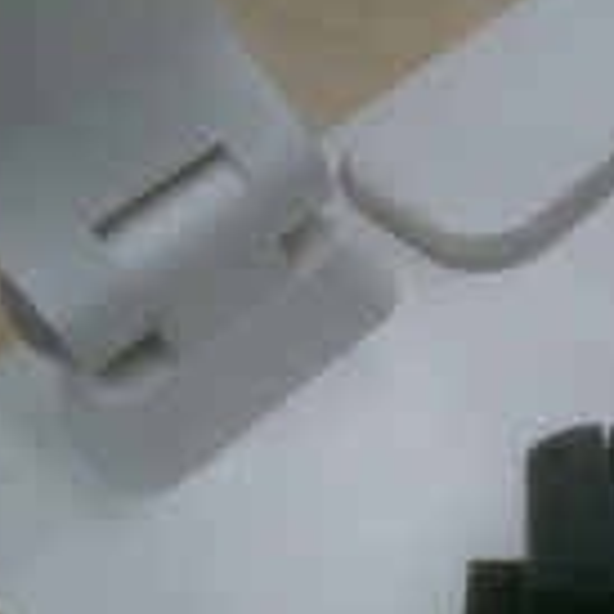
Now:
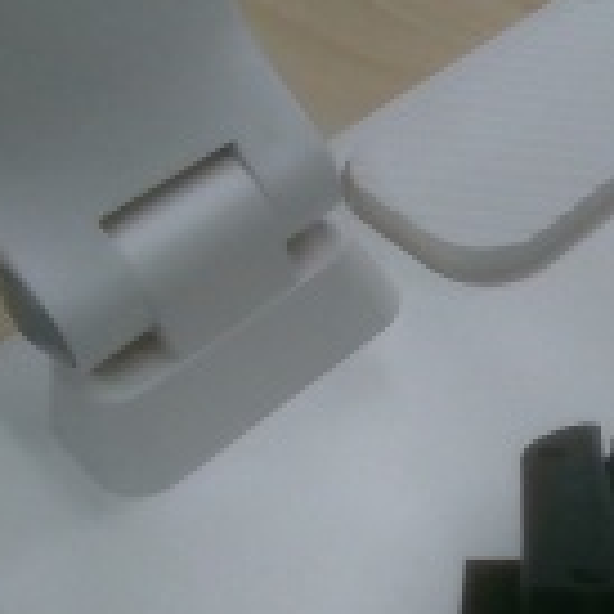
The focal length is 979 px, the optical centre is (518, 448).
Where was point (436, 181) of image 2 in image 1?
[433, 170]
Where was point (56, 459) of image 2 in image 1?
[67, 461]
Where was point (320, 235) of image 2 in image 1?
[315, 230]
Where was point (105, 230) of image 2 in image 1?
[99, 237]
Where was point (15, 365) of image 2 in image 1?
[24, 371]
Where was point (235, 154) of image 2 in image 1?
[224, 155]
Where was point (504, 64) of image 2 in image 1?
[499, 48]
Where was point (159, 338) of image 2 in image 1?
[159, 340]
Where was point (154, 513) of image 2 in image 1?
[163, 511]
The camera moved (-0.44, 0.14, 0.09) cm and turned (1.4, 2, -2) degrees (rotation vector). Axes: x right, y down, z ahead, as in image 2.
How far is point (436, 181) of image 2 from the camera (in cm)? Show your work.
Same point in image 1: (433, 170)
Lens distortion: small
With the camera's turn undone = (433, 170) rotated by (-1.4, -2, 2) degrees = (408, 191)
Shift in x = 408 - 436 = -28 px
Pixels from centre = 408 - 518 = -110 px
Depth = (focal length * move right - pixels from centre * move ahead) / shift = (979 * (-0.44) - (-110) * 0.09) / (-28) = (-430.76 - (-9.9)) / (-28) = -420.86 / (-28) = 15.0 cm
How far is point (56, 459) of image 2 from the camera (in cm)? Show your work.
Same point in image 1: (67, 461)
Lens distortion: small
With the camera's turn undone = (67, 461) rotated by (-1.4, -2, 2) degrees = (24, 469)
Shift in x = 24 - 56 = -32 px
Pixels from centre = 24 - 518 = -494 px
Depth = (focal length * move right - pixels from centre * move ahead) / shift = (979 * (-0.44) - (-494) * 0.09) / (-32) = (-430.76 - (-44.46)) / (-32) = -386.3 / (-32) = 12.1 cm
